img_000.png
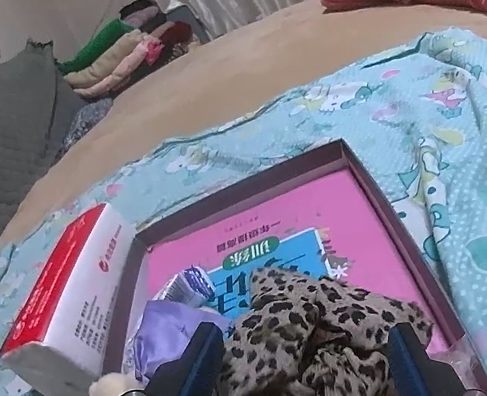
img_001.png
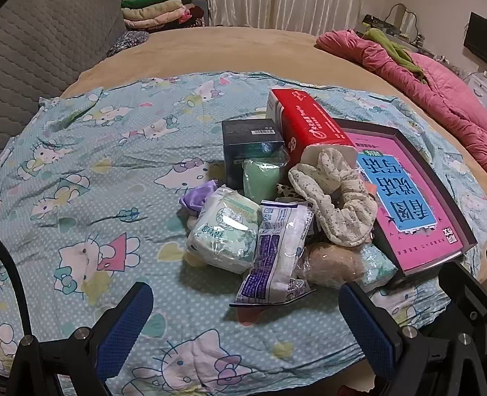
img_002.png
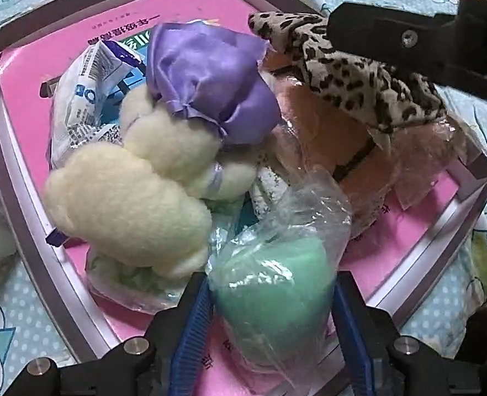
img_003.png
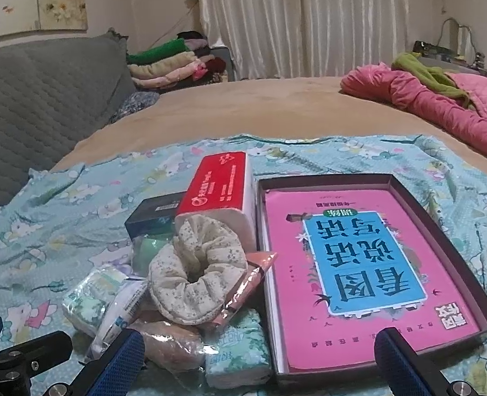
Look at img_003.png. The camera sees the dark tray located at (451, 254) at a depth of 25.2 cm.
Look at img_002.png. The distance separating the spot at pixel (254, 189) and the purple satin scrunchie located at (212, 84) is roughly 5.3 cm.
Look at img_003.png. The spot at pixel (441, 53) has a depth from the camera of 226.7 cm.
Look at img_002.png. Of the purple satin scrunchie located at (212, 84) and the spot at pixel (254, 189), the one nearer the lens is the purple satin scrunchie located at (212, 84).
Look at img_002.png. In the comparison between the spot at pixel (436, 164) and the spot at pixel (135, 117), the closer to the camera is the spot at pixel (135, 117).
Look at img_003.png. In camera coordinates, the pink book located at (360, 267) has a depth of 28.3 cm.
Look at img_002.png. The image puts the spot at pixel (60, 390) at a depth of 6.6 cm.
